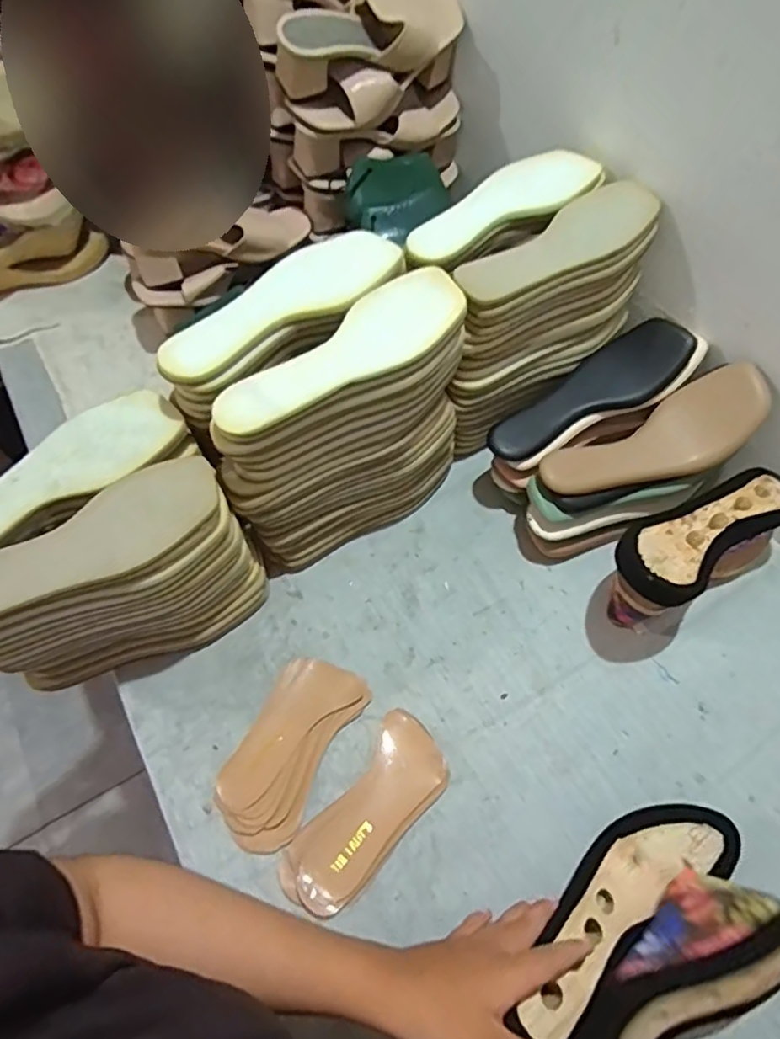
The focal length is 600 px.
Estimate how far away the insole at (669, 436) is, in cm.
62.2
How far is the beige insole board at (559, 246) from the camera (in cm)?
59.0
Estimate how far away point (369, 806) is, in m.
0.530
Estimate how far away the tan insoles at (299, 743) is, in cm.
57.2
